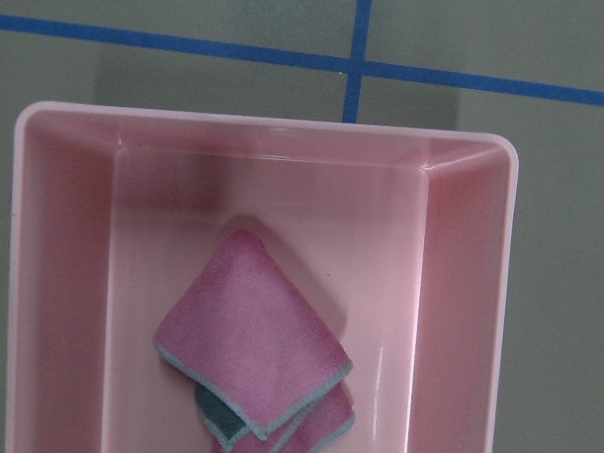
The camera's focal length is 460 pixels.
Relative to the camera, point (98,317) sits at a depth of 310 millimeters.
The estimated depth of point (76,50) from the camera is 313 millimeters.
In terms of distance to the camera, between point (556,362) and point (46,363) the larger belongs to point (556,362).
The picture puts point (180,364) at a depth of 296 millimeters.
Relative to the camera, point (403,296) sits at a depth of 331 millimeters.
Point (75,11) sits 311 millimeters from the camera.
